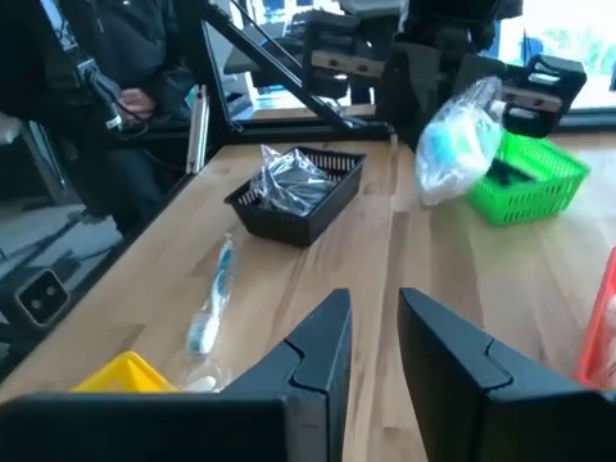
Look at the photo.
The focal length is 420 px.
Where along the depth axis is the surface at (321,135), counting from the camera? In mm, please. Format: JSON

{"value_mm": 706}

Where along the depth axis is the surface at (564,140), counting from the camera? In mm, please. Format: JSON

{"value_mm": 596}

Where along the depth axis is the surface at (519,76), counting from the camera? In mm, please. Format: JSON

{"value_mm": 262}

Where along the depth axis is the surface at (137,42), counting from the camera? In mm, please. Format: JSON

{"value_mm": 1286}

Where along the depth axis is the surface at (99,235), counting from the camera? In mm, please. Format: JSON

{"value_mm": 2098}

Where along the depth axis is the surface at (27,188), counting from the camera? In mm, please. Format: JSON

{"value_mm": 2441}

